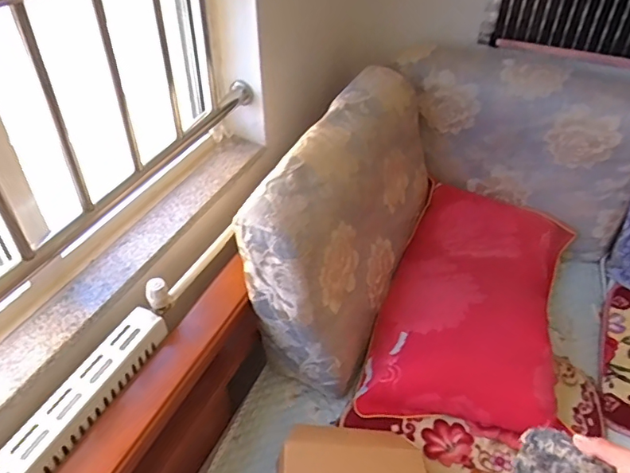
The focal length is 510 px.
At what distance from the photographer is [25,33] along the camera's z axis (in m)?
0.672

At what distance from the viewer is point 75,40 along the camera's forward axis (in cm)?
79.8

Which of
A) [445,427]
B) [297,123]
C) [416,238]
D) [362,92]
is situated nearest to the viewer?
[445,427]

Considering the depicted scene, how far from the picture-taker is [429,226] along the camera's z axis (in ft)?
4.774

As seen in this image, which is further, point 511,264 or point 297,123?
point 297,123

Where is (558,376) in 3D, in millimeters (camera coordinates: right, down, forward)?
(578, 331, 1201)

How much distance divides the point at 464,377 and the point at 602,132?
75.5cm

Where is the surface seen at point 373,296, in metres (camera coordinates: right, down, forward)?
(0.138, 0.142, 1.201)

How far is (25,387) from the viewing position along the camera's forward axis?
77.0 centimetres

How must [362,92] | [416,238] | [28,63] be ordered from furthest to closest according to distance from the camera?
[416,238] → [362,92] → [28,63]

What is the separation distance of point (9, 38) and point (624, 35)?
1588mm

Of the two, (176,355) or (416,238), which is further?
(416,238)

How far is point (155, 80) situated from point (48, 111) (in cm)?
27.1

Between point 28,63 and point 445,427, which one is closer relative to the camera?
point 28,63

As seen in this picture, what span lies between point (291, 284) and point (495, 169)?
0.857 metres

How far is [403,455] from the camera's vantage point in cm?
95.1

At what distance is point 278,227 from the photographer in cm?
87.4

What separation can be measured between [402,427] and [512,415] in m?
0.230

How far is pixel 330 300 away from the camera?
99.8cm

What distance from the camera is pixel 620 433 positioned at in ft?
3.710

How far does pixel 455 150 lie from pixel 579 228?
1.365ft

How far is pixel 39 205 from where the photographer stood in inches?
33.41

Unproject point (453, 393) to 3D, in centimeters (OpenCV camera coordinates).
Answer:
(29.4, 33.2, 107.2)
